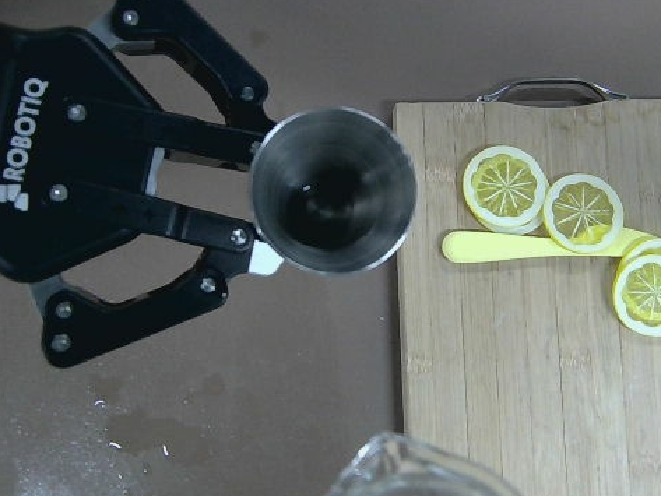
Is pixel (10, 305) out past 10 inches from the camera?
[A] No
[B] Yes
[B] Yes
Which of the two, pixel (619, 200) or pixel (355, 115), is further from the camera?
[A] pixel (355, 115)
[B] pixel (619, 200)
[B] pixel (619, 200)
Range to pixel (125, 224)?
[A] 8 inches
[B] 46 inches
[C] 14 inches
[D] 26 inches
[A] 8 inches
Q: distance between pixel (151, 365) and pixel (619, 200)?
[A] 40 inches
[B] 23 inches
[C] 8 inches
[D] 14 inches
[D] 14 inches
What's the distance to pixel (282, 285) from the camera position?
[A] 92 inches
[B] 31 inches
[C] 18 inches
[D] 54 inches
[C] 18 inches
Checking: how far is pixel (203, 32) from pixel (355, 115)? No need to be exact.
3 inches.
